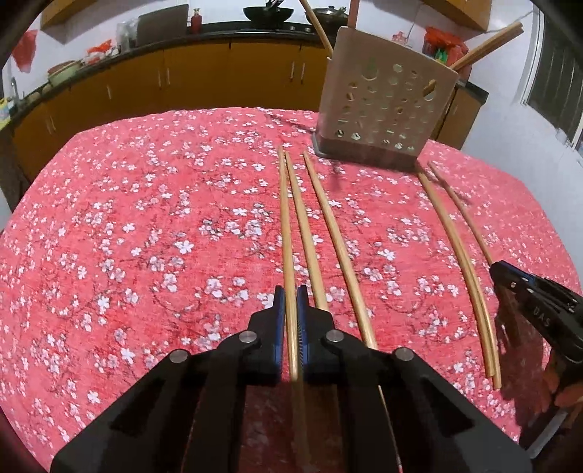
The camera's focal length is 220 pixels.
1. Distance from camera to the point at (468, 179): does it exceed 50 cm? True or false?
False.
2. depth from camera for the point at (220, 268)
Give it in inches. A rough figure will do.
About 5 in.
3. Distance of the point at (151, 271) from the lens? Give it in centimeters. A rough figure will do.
About 13 cm.
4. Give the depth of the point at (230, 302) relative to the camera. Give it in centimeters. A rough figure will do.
About 12 cm.
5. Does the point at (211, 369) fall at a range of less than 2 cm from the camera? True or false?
False.
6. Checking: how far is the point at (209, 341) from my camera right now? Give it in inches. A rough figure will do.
About 4 in.
